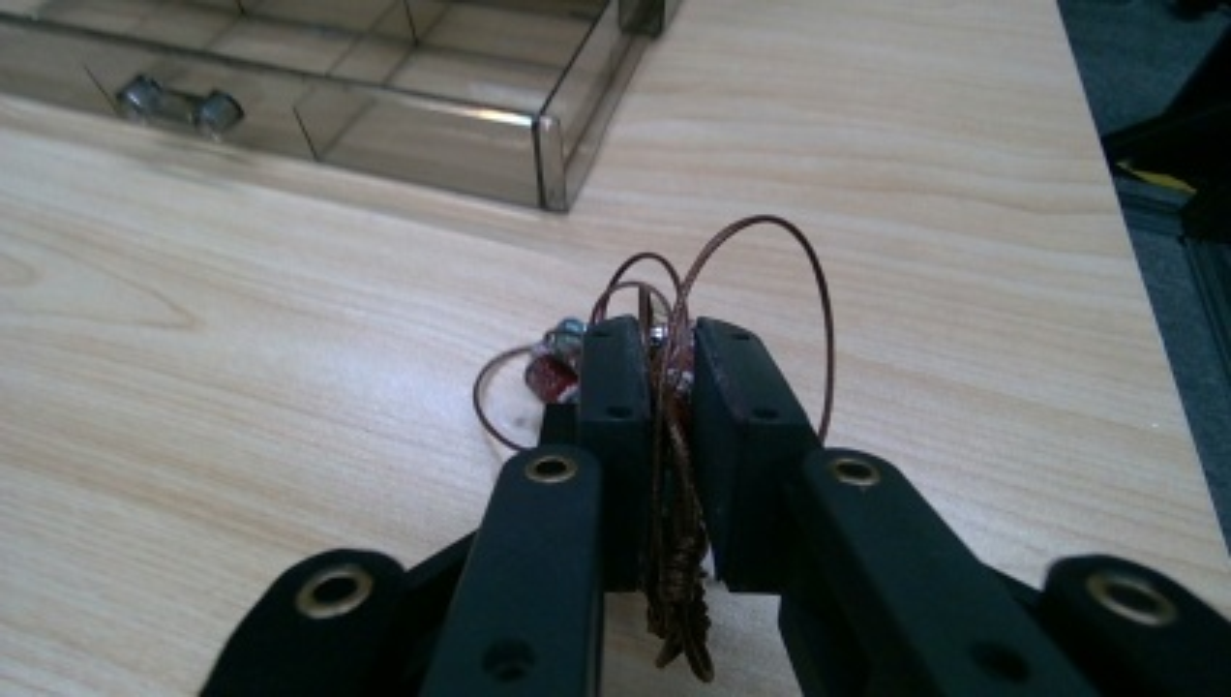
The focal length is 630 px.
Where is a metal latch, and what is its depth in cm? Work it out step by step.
Location: (178, 103)
Edge pixels: (118, 90), (239, 120)
Apparent size = √((239 - 118)² + (120 - 90)²) = 125 px
Real size ≈ 3.5 cm
Distance from the camera = focal length × real size / apparent size = 630 × 3.5 / 125 = 17.6 cm
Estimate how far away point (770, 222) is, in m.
0.176
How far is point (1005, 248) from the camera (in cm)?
17.2
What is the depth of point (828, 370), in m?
0.146
